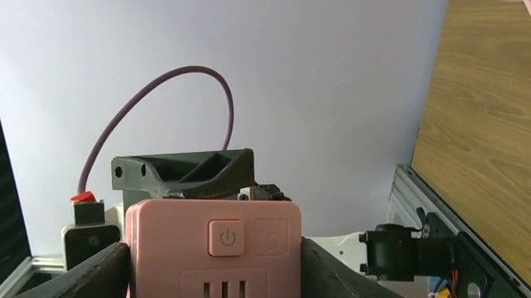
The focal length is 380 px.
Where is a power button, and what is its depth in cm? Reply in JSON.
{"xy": [226, 233], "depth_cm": 12.4}
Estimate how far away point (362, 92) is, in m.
0.773
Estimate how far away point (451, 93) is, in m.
0.624
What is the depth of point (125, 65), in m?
0.768
